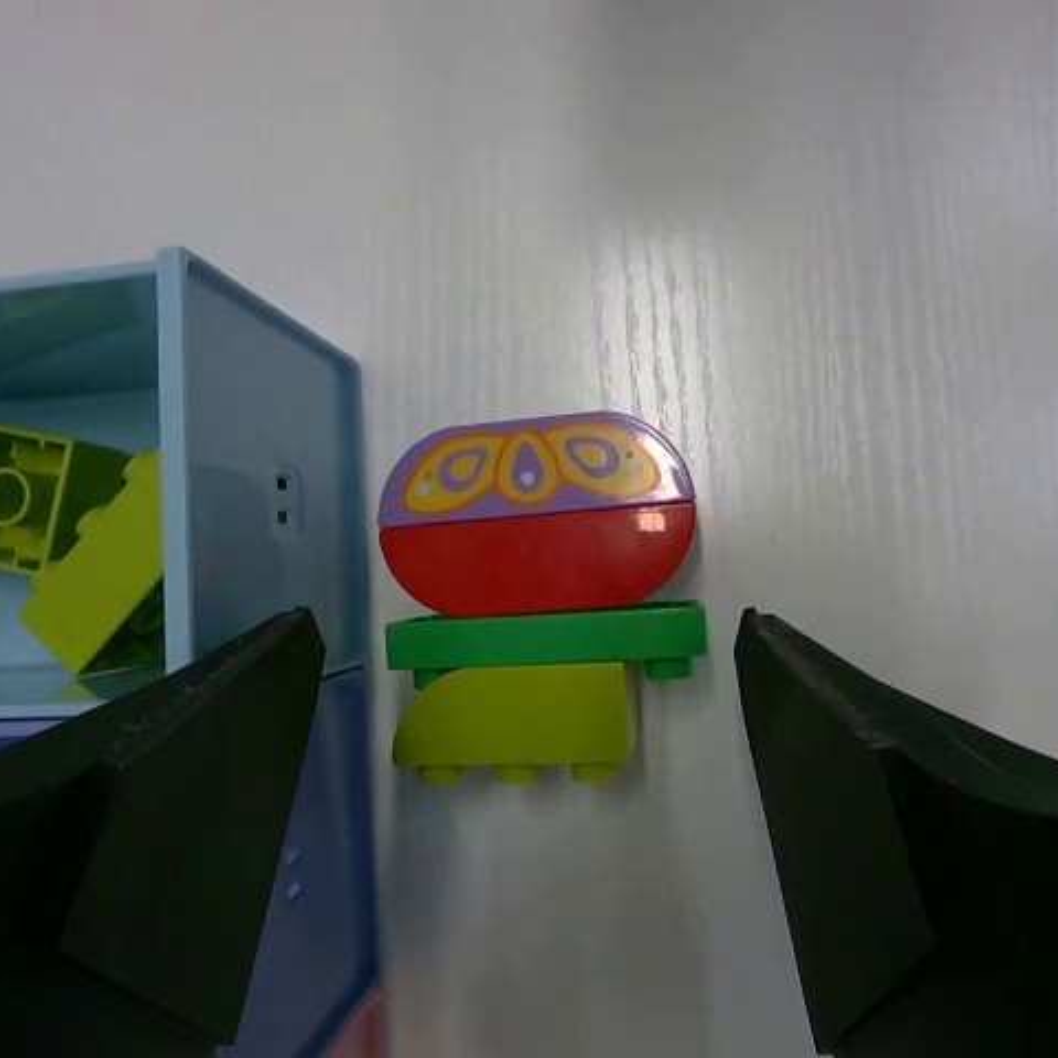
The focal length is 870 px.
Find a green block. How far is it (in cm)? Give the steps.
Location: (5, 490)
Endpoints: (1, 568), (32, 432)
Size in the image = √((32 - 1)² + (568 - 432)²) = 139 px
True size ≈ 3.2 cm
Distance from the camera = focal length · true size / size in the image = 870 · 3.2 / 139 = 20.0 cm
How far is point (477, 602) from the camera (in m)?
0.169
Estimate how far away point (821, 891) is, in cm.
10.6
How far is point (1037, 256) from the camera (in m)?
0.184
